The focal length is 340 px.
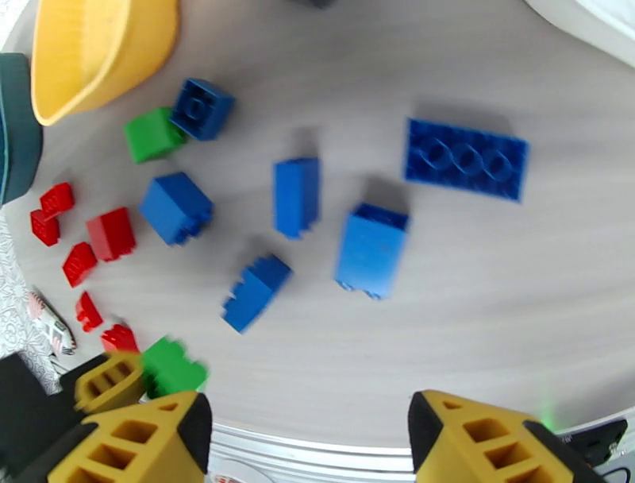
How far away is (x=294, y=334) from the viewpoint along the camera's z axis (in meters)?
0.241

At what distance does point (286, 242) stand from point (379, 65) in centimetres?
12.4

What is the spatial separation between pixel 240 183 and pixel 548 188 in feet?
0.630

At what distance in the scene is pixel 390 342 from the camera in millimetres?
215

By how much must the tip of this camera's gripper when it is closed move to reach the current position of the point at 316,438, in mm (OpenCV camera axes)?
(-1, 131, 186)

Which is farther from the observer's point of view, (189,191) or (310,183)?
(189,191)

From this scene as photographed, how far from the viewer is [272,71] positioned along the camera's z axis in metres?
0.183

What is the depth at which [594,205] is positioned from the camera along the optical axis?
5.47 inches

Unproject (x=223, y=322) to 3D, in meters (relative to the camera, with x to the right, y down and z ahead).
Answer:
(-0.075, 0.062, 0.263)

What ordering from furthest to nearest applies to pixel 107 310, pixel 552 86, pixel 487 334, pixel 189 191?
pixel 107 310
pixel 189 191
pixel 487 334
pixel 552 86

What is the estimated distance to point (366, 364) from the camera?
0.228 meters

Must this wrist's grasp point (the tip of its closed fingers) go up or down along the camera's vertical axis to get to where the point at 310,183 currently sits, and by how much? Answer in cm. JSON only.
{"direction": "up", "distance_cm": 8.3}

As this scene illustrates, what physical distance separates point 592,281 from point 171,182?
0.950ft

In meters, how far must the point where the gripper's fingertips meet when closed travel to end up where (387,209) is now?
0.126

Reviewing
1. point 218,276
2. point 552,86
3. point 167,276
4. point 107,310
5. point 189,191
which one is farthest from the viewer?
point 107,310

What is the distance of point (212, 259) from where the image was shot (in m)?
0.245

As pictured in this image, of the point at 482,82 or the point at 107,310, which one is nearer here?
the point at 482,82

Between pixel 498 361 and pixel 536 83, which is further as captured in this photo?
pixel 498 361

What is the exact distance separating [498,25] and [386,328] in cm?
20.1

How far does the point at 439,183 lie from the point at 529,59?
0.094 meters

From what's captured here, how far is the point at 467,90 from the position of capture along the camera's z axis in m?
0.150

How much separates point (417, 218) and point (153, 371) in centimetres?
16.5

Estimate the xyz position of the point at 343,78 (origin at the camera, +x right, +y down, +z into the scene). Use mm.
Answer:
(16, -94, 171)

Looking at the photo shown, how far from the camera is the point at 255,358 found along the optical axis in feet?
0.867

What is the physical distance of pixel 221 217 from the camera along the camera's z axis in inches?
9.05

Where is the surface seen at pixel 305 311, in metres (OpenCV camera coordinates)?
(-0.006, 0.045, 0.230)

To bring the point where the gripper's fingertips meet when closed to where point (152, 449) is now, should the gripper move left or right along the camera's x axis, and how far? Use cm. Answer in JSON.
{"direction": "left", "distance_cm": 3.9}
